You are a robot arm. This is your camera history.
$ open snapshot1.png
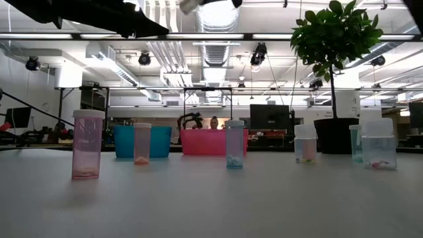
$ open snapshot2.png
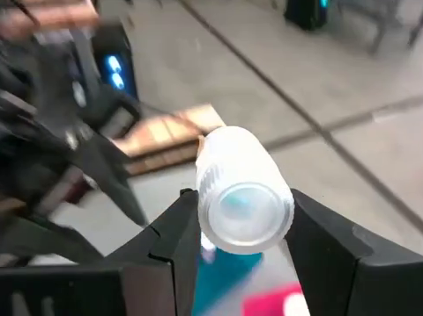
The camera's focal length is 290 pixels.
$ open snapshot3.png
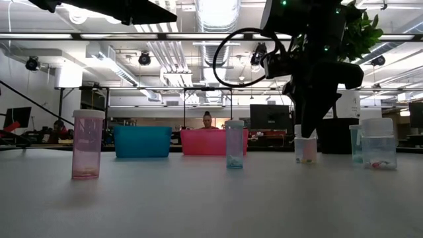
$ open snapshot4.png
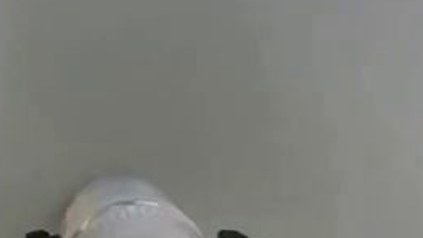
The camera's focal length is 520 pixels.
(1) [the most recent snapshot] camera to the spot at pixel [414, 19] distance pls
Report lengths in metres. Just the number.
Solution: 0.18
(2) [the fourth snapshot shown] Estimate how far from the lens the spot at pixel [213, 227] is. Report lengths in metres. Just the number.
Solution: 0.16
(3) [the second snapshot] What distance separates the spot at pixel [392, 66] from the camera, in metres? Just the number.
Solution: 2.47
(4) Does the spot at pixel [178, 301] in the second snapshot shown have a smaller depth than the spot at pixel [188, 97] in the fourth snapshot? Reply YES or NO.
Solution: YES
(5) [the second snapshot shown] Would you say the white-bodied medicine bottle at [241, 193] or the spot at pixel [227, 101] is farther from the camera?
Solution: spot at pixel [227, 101]
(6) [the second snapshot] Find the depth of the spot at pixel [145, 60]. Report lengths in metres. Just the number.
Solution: 2.58
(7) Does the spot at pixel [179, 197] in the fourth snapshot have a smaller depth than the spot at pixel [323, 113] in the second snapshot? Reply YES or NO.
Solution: YES
